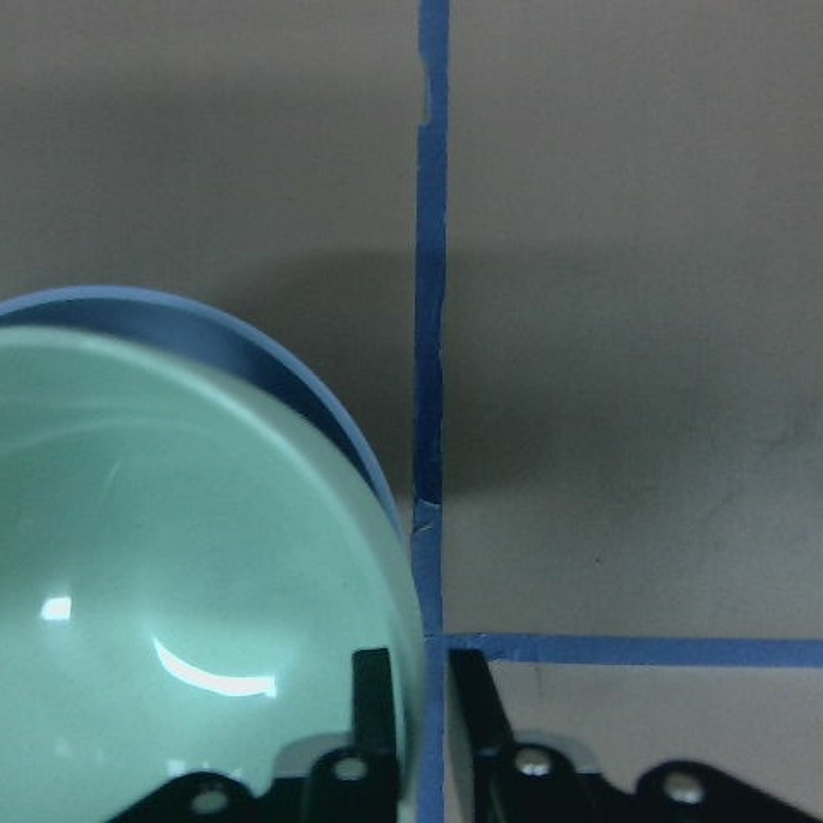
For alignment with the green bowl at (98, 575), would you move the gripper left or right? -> Left.
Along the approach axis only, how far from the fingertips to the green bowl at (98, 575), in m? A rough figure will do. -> 0.07 meters.
